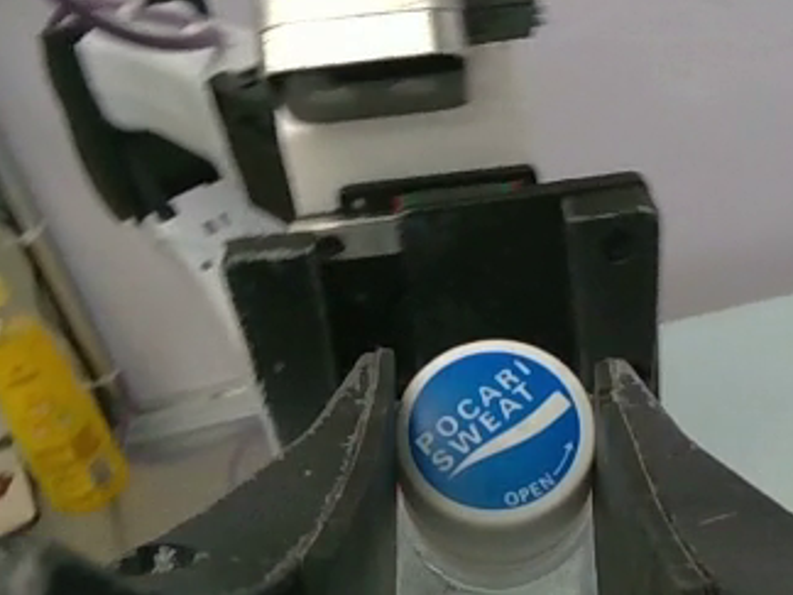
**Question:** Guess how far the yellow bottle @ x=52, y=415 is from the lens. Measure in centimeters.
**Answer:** 78.1 cm

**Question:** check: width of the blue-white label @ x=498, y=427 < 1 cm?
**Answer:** no

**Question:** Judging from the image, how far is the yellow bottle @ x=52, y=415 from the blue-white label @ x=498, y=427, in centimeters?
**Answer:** 75.6 cm

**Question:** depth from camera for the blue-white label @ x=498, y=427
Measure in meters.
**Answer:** 0.133 m

